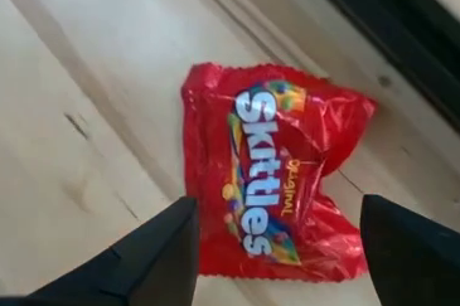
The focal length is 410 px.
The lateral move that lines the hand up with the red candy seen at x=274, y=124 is 0.2 cm to the left.
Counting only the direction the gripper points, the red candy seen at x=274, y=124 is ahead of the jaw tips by 3.4 cm.
